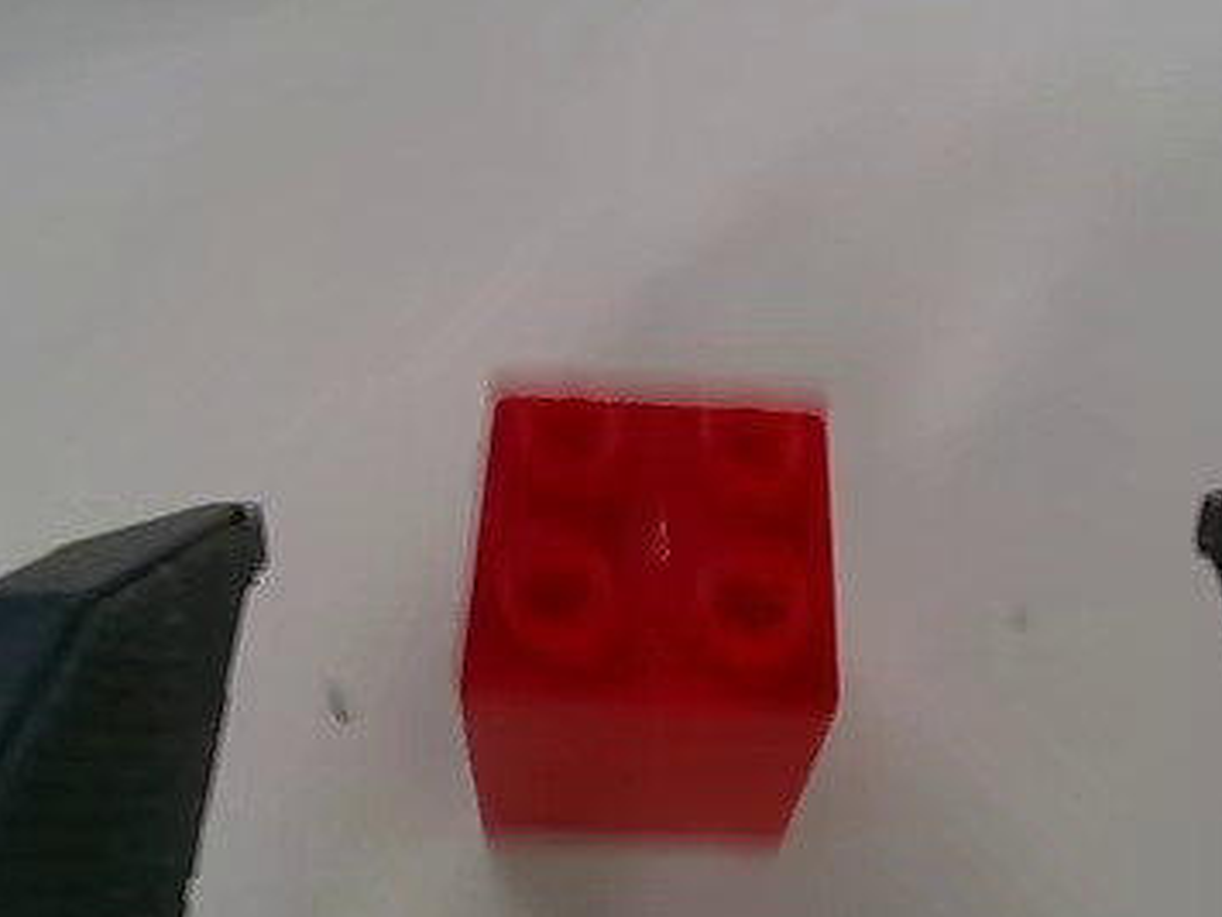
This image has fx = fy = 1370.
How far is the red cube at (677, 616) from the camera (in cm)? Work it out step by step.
Actual size ≈ 3.2 cm
Opposite edges: (467, 608), (834, 622)
Size in pixels = √((834 - 467)² + (622 - 608)²) = 367 px
Depth = focal length × actual size / size in pixels = 1370 × 3.2 / 367 = 11.9 cm
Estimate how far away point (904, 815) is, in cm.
14.4
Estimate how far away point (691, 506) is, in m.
0.12
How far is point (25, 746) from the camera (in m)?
0.07
